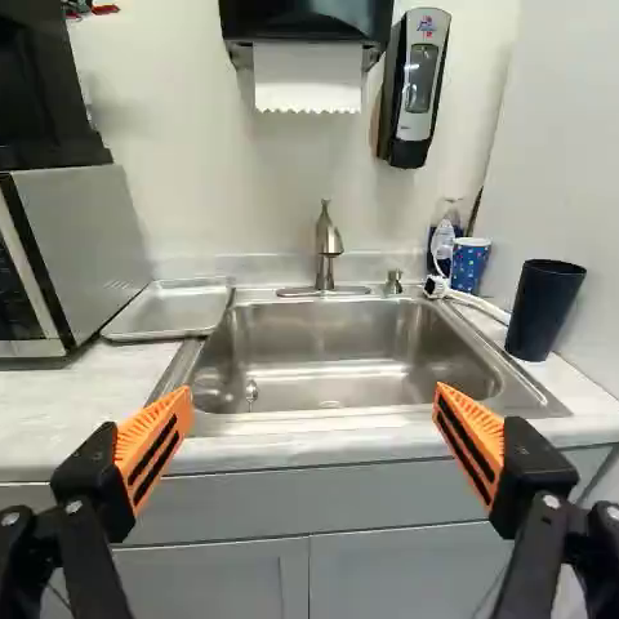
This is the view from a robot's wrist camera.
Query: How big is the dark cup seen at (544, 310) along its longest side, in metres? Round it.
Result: 0.18 metres
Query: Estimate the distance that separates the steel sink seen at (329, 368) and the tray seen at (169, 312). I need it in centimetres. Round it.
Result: 43 centimetres
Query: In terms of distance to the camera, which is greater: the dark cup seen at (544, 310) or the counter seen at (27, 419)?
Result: The dark cup
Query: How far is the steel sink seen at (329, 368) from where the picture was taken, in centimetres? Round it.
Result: 86 centimetres
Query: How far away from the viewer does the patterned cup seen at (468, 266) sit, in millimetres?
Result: 771 millimetres
